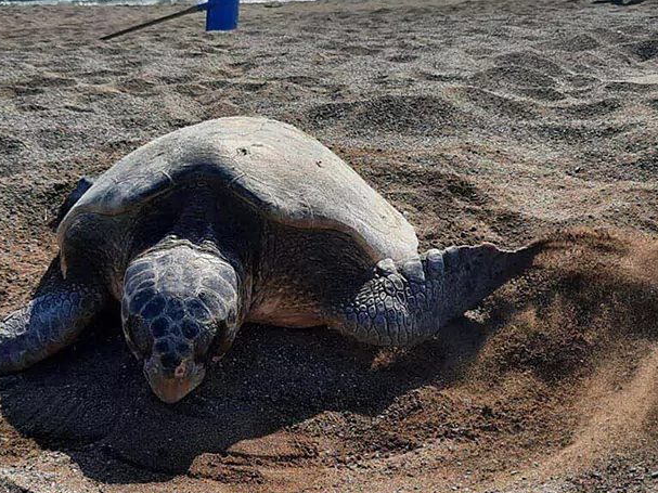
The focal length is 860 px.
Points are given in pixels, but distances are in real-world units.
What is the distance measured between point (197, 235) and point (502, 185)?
6.58 feet

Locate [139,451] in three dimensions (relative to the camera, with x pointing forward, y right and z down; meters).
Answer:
(2.39, -0.54, 0.58)

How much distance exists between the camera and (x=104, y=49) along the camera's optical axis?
7450 mm

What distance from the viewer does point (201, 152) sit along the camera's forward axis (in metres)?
3.02

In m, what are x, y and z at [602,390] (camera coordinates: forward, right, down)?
(2.70, 0.83, 0.44)

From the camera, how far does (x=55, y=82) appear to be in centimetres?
615

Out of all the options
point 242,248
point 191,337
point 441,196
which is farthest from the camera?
point 441,196

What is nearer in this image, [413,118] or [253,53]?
[413,118]

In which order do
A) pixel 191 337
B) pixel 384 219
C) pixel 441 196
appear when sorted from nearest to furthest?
pixel 191 337
pixel 384 219
pixel 441 196

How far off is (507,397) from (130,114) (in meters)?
3.46

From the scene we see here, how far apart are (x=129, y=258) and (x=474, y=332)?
124 centimetres

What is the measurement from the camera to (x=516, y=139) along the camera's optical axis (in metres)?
5.00

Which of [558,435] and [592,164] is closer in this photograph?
[558,435]

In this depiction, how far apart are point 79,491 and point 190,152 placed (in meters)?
1.33

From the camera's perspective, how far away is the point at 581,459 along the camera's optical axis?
2.30m

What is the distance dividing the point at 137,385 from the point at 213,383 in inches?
9.4

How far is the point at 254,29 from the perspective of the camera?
336 inches

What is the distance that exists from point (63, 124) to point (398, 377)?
3200mm

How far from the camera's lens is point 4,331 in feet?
9.10

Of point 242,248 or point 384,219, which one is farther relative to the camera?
point 384,219

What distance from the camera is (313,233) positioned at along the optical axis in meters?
3.05

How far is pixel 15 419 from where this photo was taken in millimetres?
2520

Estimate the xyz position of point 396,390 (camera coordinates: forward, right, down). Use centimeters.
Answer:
(277, 21, 46)
